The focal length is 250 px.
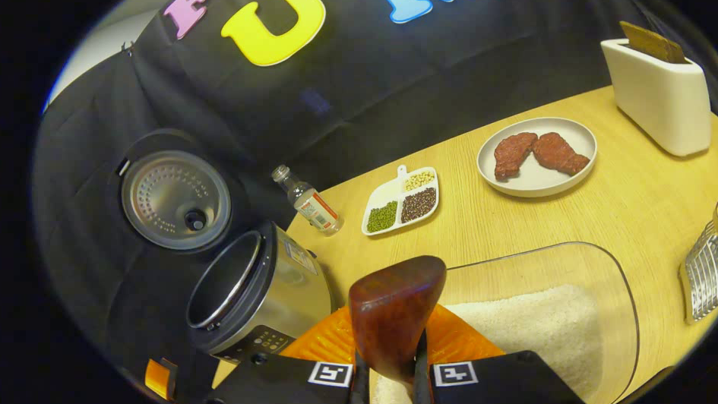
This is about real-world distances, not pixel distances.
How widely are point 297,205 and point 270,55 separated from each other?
18.25 inches

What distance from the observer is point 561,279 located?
178 millimetres

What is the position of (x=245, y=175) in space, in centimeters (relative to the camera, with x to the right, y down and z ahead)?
(-40.8, -10.5, 79.8)

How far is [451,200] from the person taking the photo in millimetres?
402

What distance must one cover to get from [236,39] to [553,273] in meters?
0.889

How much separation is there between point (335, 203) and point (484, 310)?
1.701ft

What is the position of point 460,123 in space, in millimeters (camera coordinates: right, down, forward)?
(261, -235, 563)

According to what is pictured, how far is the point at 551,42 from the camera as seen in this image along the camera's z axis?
0.329m

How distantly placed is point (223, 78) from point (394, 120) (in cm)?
55.3

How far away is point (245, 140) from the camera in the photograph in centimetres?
71.0

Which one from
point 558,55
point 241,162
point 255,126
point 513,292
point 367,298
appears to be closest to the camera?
point 367,298

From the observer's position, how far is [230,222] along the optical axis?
35.3 cm

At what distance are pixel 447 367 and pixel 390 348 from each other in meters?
0.022

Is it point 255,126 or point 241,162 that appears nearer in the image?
point 255,126

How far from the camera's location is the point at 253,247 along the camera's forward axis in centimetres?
28.8

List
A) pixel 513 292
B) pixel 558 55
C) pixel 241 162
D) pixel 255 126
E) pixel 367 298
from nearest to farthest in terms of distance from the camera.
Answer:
1. pixel 367 298
2. pixel 513 292
3. pixel 558 55
4. pixel 255 126
5. pixel 241 162

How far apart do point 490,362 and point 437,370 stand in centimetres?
1.9

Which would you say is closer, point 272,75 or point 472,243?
point 472,243

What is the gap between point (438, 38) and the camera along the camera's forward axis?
425mm

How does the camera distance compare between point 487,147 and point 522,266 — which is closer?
point 522,266

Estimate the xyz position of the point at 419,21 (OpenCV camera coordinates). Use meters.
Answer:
(0.121, -0.480, 0.404)

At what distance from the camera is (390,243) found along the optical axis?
0.413 m

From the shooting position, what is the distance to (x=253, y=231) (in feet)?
1.136
